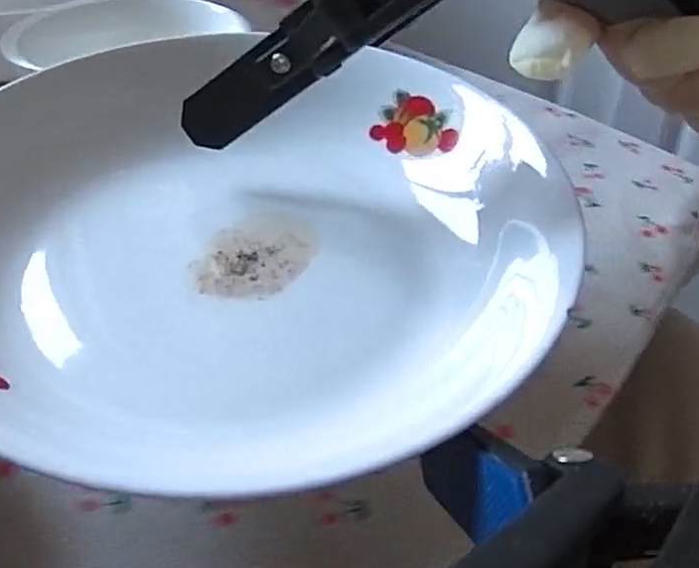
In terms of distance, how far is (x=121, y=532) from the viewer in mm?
177

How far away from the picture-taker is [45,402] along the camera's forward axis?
14.7cm

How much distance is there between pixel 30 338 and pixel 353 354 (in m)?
0.078

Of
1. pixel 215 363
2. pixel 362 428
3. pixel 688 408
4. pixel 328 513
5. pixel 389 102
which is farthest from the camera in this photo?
pixel 688 408

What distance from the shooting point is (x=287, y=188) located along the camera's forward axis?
0.710ft

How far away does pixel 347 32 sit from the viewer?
0.162m

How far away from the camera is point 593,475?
9.7 cm

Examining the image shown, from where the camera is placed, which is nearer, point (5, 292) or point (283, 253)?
point (5, 292)

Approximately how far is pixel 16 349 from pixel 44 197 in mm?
56

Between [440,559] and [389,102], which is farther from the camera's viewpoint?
[389,102]

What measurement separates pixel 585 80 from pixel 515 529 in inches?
30.33

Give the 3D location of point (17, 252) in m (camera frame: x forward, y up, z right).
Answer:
(0.184, 0.008, -0.089)

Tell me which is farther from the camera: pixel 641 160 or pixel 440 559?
pixel 641 160

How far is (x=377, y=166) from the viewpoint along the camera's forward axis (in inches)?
8.59

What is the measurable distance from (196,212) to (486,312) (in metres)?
0.088

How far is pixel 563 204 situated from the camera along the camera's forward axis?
0.553 ft

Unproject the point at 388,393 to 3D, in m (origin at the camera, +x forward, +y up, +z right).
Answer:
(0.162, -0.024, 0.009)

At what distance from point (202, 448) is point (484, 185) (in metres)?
0.103

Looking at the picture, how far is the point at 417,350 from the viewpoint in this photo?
0.566 ft

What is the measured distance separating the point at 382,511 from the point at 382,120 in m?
0.114

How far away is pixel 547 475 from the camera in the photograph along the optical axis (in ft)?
0.346

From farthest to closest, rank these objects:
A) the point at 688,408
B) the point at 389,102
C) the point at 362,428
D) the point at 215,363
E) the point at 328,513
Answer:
the point at 688,408 → the point at 389,102 → the point at 328,513 → the point at 215,363 → the point at 362,428

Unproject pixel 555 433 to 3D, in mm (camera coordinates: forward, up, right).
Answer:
(218, -46, 64)
